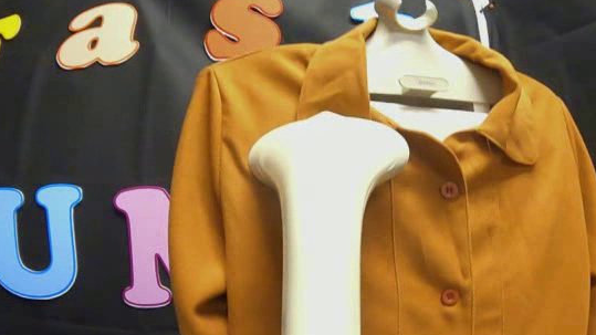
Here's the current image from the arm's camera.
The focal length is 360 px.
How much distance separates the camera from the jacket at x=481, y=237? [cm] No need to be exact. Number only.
27
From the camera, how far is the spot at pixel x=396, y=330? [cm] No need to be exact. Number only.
25
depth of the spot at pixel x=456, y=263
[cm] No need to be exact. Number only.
26
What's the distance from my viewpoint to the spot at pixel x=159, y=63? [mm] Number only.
833
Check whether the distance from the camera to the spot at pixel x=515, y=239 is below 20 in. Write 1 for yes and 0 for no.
1
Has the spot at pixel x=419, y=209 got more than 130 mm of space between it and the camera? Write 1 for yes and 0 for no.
1
